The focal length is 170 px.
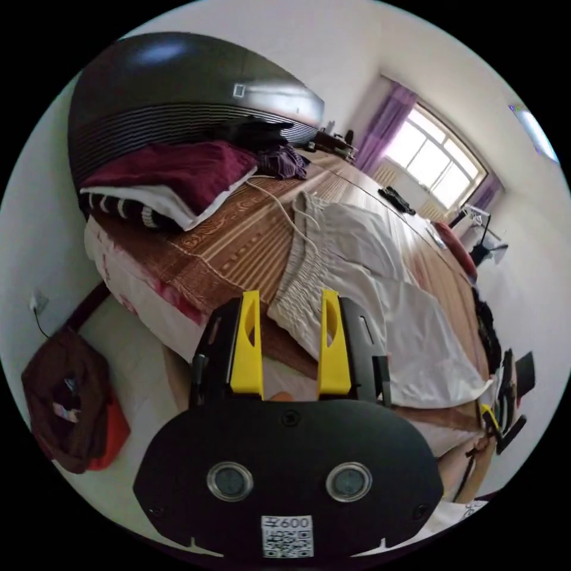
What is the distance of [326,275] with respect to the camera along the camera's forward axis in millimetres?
331

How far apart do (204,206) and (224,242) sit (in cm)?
7.9

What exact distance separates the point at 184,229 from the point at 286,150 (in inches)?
24.32

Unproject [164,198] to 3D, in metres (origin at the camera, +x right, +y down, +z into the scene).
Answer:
(-0.218, -0.162, 0.217)

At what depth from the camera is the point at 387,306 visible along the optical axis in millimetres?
364

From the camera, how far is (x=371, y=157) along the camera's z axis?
2627mm

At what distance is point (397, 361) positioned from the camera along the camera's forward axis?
0.993 ft

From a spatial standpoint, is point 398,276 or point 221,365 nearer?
point 221,365

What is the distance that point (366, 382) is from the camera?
0.205ft

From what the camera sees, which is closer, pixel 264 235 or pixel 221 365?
pixel 221 365

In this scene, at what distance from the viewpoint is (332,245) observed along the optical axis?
0.394 metres

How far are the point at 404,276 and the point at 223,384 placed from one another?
1.790 ft

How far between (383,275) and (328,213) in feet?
0.773

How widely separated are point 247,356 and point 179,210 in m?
0.288

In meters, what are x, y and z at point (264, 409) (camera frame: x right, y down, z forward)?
(-0.008, 0.040, 0.049)

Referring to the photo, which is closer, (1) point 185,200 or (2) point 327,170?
(1) point 185,200

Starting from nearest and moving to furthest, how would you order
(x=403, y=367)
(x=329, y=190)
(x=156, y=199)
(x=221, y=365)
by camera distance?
(x=221, y=365)
(x=156, y=199)
(x=403, y=367)
(x=329, y=190)

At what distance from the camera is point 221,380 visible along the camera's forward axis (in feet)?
0.207

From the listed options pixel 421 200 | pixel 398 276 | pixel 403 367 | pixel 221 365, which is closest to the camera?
pixel 221 365

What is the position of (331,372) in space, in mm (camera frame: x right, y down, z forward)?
(18, 36, 68)

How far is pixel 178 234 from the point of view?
0.280m

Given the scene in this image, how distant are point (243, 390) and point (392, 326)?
0.383 metres

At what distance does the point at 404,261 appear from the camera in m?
0.569
